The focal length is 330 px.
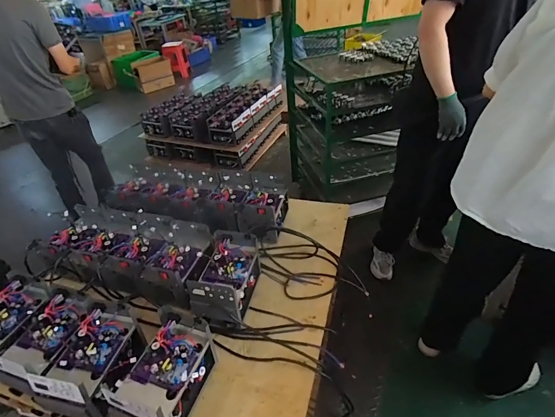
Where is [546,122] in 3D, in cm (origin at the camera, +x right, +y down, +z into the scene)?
(55.1, -17.8, 71.6)

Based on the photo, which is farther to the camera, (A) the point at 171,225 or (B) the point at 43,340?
(A) the point at 171,225

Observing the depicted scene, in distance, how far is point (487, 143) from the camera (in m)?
0.844

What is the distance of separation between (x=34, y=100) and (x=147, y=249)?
1.252 m

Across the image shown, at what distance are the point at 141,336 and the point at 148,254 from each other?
27.3 centimetres

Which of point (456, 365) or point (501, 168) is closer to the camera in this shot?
point (501, 168)

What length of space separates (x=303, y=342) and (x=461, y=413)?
777 mm

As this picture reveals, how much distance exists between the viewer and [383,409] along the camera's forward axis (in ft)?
4.218

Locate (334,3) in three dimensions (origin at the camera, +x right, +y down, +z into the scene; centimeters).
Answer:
(29.7, -108.8, 179.1)

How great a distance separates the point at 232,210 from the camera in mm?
1280

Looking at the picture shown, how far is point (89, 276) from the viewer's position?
1167 mm

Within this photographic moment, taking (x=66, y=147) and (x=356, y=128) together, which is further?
(x=66, y=147)

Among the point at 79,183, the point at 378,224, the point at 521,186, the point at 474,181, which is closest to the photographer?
the point at 521,186

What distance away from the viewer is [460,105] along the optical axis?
1208 mm

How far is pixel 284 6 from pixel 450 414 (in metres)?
2.010

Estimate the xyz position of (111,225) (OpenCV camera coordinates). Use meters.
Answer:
(-0.636, 0.063, 1.243)

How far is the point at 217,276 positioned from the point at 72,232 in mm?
627

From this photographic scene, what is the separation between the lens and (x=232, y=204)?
126.9 cm

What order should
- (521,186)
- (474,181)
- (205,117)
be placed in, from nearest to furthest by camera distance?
(521,186) < (474,181) < (205,117)

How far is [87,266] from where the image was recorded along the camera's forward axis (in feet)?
3.770

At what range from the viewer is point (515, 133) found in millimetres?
775

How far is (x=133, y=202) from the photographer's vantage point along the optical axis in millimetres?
1322

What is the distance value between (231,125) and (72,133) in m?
1.001
